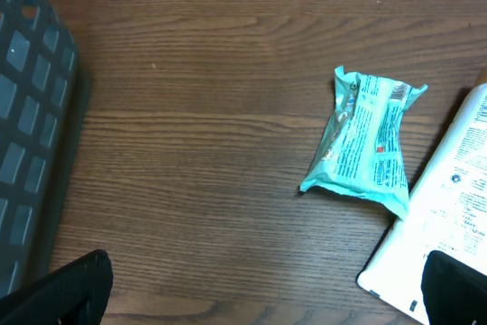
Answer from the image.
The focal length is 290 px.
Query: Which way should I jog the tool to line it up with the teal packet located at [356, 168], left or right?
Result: Right.
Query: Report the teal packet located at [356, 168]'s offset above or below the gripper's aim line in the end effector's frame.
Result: Down by 0.03 metres.
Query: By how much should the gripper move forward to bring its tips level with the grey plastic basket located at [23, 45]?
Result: 0.14 metres.
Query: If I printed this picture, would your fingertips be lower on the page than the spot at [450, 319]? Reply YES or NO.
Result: NO.
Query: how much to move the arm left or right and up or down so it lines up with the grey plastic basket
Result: Left by 0.16 metres; up by 0.06 metres.
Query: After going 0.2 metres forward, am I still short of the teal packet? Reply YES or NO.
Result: NO.
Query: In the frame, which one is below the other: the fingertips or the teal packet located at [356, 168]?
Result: The fingertips.
